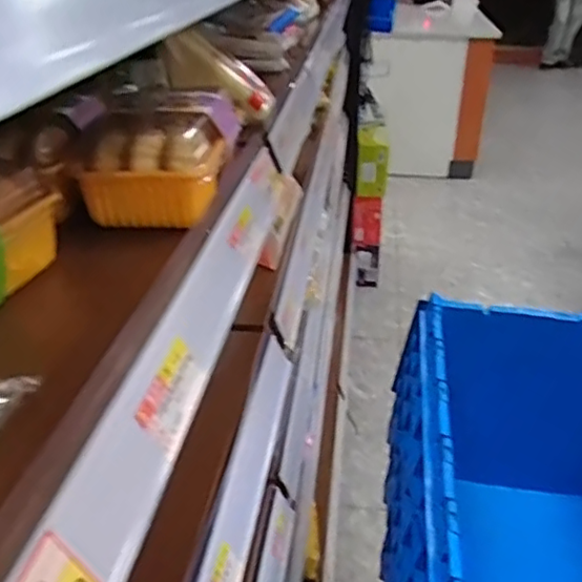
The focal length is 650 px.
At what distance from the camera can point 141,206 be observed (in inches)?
16.16

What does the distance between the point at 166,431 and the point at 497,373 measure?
98.8 centimetres

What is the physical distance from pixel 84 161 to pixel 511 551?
991 mm

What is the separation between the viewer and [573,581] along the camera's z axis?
3.488 ft

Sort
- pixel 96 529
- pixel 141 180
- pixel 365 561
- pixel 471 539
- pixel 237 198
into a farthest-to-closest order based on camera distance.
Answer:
pixel 365 561 → pixel 471 539 → pixel 237 198 → pixel 141 180 → pixel 96 529

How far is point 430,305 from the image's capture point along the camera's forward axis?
101.3cm

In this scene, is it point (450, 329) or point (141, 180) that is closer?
point (141, 180)

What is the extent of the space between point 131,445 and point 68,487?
0.037m

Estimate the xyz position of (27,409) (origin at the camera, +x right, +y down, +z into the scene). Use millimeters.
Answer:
(-97, 44, 240)

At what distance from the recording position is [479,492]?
115.5 centimetres

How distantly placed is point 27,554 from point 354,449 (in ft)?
6.340

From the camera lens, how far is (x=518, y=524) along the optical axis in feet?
3.723

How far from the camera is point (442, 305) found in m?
1.025

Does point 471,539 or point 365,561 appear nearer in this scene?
point 471,539

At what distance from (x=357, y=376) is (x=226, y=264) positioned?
1.951 m

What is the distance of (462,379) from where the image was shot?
122.2 cm

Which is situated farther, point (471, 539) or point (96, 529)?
point (471, 539)

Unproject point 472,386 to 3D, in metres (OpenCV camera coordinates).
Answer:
(0.342, 0.179, 1.223)

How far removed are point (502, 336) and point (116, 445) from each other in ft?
3.107

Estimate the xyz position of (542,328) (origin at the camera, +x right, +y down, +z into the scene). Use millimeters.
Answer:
(413, 61, 1064)

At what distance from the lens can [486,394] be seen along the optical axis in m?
1.222

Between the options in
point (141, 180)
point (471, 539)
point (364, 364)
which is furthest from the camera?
point (364, 364)

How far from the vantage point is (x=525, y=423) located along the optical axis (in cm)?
121.9
